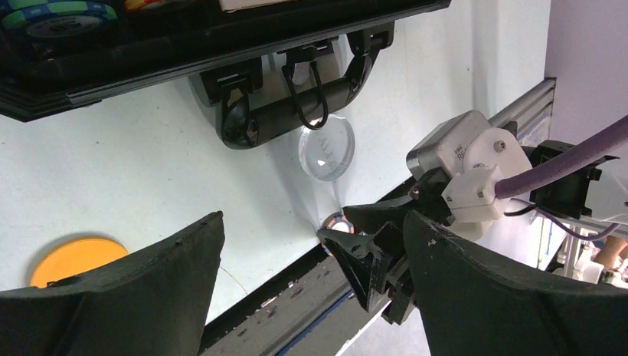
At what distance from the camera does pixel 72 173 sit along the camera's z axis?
0.562 feet

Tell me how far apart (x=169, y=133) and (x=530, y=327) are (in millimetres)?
196

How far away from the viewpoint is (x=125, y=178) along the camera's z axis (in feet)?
0.616

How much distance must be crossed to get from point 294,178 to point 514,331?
0.214 metres

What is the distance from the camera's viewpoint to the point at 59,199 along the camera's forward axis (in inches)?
6.68

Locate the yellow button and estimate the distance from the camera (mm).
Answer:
[73, 258], 178 mm

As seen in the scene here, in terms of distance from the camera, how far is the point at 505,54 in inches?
19.12

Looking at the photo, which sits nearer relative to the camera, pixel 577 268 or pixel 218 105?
pixel 218 105

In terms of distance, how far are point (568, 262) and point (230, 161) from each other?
1402 millimetres

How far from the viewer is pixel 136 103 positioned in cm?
18.4

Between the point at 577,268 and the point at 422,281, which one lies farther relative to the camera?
the point at 577,268

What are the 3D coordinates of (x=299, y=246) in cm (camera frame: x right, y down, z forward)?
(-1.2, 6.0, 29.0)

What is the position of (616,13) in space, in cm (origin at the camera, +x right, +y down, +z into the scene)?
(50.9, -27.7, 54.8)

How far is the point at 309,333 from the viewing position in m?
0.316

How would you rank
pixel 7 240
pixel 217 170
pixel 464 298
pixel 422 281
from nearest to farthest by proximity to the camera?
pixel 464 298
pixel 422 281
pixel 7 240
pixel 217 170

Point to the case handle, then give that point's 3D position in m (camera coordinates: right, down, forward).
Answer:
(287,116), at (-0.018, -0.042, 0.225)

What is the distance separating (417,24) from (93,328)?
362 mm

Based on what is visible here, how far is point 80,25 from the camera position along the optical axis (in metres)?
0.136

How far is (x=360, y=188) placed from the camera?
328 mm
